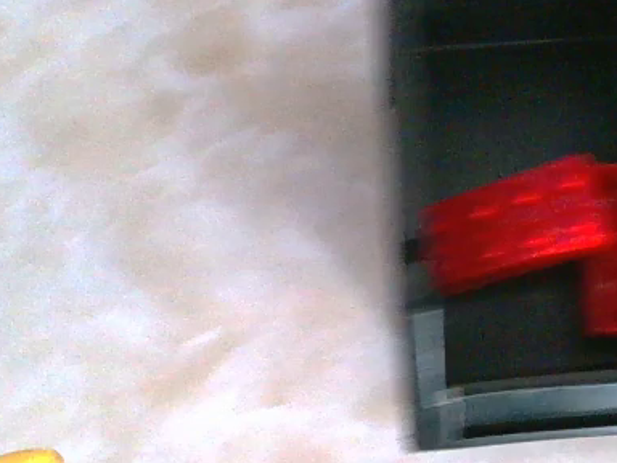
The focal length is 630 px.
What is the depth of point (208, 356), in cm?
25.1
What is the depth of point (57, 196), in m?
0.271
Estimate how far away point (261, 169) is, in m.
0.271
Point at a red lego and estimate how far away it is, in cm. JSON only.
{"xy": [543, 217], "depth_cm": 21.9}
